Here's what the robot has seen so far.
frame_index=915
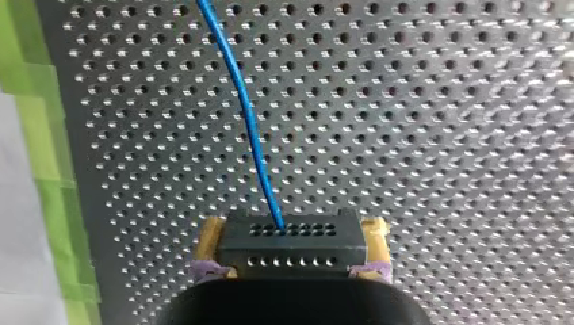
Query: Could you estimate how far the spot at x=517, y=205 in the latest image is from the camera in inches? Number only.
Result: 14.1
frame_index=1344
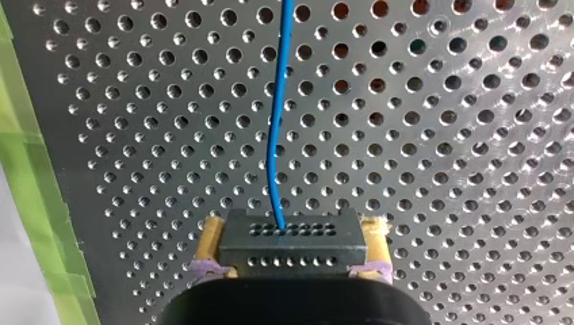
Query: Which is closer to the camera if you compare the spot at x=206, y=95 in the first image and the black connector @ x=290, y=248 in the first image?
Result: black connector @ x=290, y=248 in the first image
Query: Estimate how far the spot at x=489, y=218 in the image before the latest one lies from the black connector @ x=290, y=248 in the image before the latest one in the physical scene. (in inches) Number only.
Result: 12.1
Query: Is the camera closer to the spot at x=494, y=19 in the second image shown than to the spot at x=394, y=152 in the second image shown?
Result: yep
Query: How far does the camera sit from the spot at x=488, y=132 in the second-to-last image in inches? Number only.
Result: 12.9
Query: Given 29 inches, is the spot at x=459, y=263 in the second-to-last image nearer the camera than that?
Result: yep
